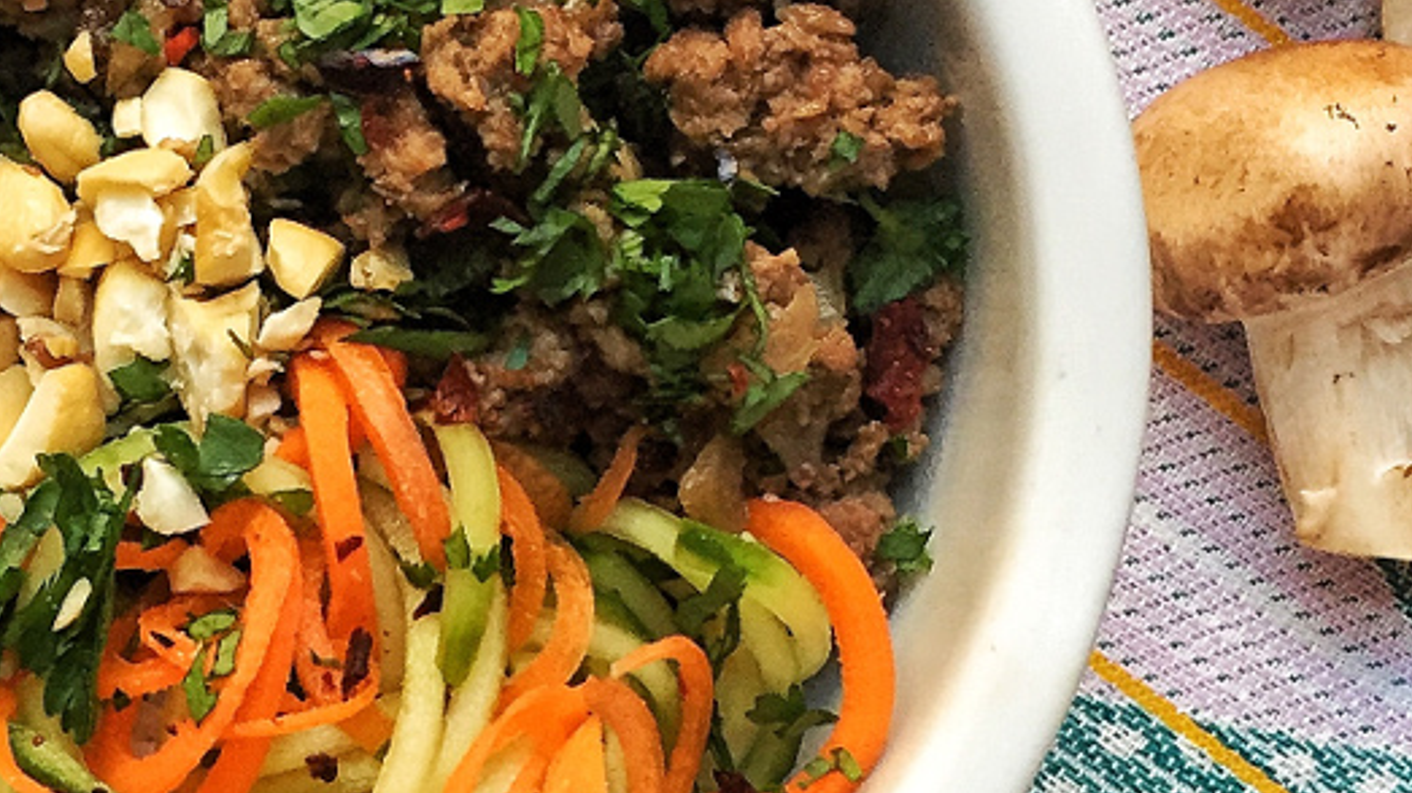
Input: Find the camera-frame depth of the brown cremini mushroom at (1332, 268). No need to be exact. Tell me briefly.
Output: 0.32 metres or so.
